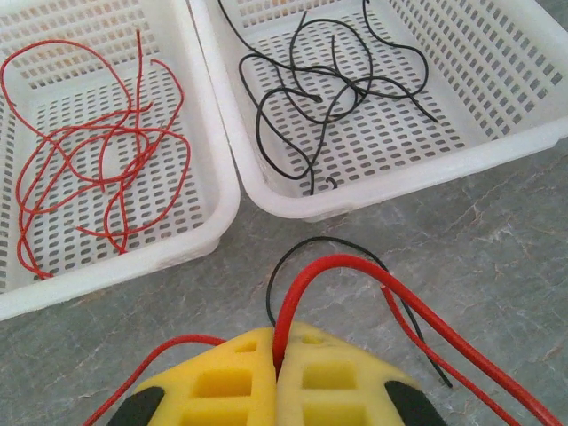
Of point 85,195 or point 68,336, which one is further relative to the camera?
point 85,195

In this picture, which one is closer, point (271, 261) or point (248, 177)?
point (248, 177)

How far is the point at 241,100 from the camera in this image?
0.300 metres

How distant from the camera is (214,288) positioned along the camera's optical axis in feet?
1.019

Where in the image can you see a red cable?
[341, 261]

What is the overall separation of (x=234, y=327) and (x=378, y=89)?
0.948 feet

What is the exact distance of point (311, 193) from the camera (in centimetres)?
33.1

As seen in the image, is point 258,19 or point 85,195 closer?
point 85,195

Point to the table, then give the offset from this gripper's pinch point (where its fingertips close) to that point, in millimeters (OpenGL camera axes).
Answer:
[497,257], offset (186, -3, -204)

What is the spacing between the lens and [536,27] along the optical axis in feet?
0.885

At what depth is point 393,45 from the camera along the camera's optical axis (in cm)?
40.4

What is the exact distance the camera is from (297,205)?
22.2 centimetres

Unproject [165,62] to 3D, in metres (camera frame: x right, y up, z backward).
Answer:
(-0.142, 0.188, -0.431)

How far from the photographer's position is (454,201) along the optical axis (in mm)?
324

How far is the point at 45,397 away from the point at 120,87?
1.110 feet

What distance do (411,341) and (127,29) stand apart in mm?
447

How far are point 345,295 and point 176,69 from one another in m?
0.327

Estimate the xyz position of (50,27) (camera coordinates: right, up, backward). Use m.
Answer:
(-0.257, 0.209, -0.387)

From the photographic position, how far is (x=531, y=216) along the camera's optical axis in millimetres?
310
